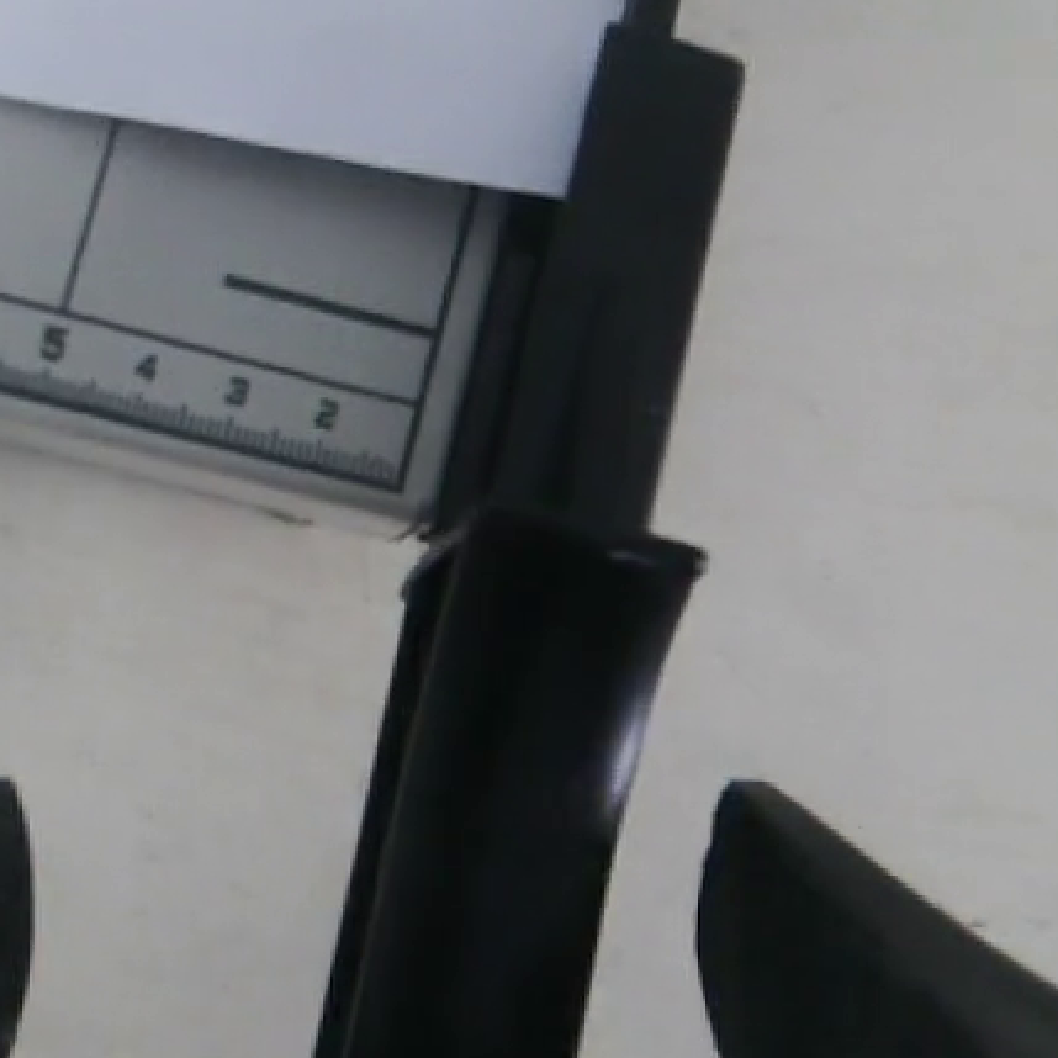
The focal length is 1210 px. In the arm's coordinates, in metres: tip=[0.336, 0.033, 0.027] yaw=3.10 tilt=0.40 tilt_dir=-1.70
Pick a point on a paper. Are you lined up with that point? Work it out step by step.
Paper: at (437, 87)
Spot straight below the gripper: (373, 870)
Offset right in the image ≈ 0.006 m
Offset up in the image ≈ 0.082 m
Image right, in the arm's axes = (cos(yaw), sin(yaw)) = (cos(3.10), sin(3.10)) = (-0.999, 0.042)
Image up, in the arm's axes = (-sin(yaw), cos(yaw)) = (-0.042, -0.999)
Move = offset right × image right + offset up × image up = 0.006 × (-0.999, 0.042) + 0.082 × (-0.042, -0.999) = (-0.009, -0.082) m
Target = tip + move = (0.336, 0.033) + (-0.009, -0.082) = (0.327, -0.049) m
Distance to move = √((-0.009)² + (-0.082)²) = 0.082 m
Lined up (within 0.02 m)? 0.082 ≥ 0.02, so no
